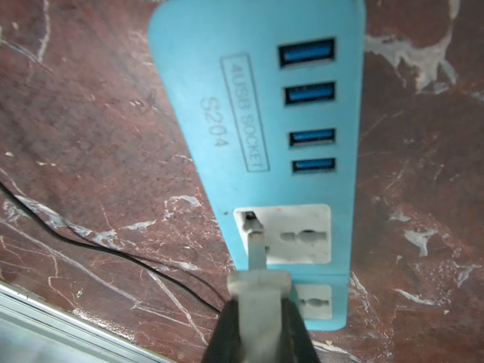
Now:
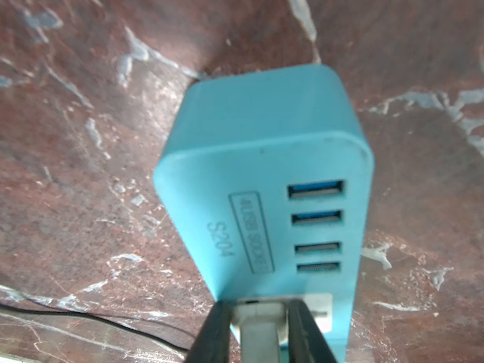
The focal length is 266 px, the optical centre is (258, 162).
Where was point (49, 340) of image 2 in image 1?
[65, 276]
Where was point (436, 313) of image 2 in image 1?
[446, 311]
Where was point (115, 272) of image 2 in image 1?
[167, 213]
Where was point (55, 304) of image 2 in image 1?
[91, 237]
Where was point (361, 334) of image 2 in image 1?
[370, 321]
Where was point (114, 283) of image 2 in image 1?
[161, 224]
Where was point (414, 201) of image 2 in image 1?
[474, 191]
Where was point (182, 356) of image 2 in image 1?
[190, 316]
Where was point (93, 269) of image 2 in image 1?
[147, 206]
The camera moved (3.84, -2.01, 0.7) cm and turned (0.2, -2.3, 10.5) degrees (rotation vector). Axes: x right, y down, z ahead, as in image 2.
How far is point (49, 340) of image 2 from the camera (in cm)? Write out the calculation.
Same point in image 1: (65, 276)
Lens distortion: small, but non-square pixels can throw off triangulation
Estimated depth: about 20.8 cm
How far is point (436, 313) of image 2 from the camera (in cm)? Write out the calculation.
Same point in image 1: (446, 311)
Lens distortion: small, but non-square pixels can throw off triangulation
Estimated depth: about 17.1 cm
